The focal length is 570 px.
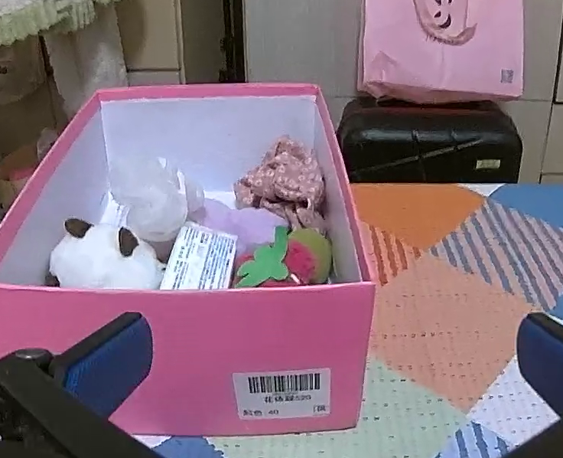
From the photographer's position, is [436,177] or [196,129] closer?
[196,129]

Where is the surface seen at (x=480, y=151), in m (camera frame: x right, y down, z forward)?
(0.364, -0.140, 0.994)

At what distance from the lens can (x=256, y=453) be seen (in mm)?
299

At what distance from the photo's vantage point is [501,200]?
1.723 feet

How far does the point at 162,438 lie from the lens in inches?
11.97

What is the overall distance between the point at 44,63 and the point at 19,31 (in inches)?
18.25

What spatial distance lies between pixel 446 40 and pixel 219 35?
0.625 meters

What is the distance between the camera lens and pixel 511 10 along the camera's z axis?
37.88 inches

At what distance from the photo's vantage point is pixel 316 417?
0.979ft

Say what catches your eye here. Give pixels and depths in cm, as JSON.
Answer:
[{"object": "black case", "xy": [431, 142], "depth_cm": 99.9}, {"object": "patchwork cloth", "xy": [476, 318], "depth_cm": 38.7}]

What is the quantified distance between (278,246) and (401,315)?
0.341 ft

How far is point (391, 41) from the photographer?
999mm

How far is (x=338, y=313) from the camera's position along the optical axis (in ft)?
0.846

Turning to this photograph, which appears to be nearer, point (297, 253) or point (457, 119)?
point (297, 253)

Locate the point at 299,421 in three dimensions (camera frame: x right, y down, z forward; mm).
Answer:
(9, 105, 299)

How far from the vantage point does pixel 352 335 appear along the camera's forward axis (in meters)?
0.265

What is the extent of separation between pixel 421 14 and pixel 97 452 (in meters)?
1.052

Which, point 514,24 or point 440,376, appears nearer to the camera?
point 440,376
